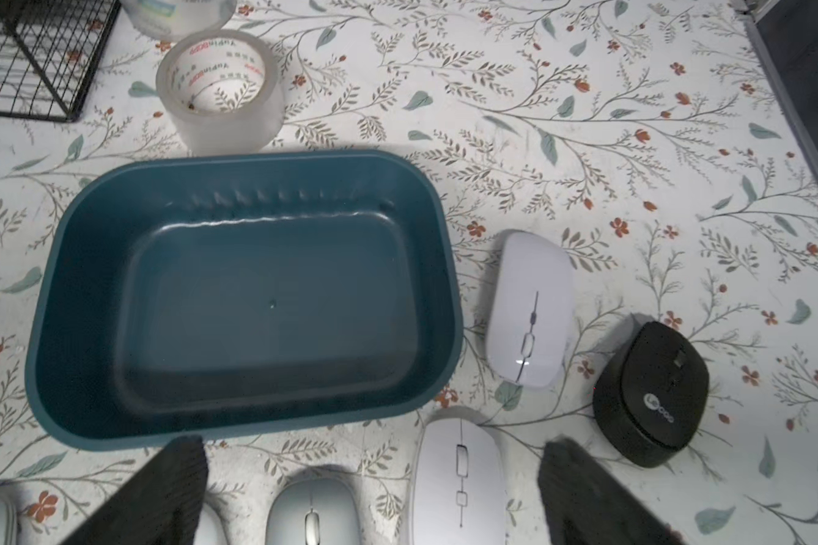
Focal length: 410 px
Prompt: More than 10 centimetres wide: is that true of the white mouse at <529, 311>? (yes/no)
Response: no

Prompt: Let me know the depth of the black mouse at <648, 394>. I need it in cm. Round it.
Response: 28 centimetres

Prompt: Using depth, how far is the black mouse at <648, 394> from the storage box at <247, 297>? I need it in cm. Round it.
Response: 29 centimetres

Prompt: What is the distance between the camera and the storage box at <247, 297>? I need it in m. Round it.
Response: 0.31 metres

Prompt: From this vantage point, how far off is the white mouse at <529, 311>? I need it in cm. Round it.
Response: 30 centimetres

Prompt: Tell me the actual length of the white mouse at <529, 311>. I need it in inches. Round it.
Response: 4 inches

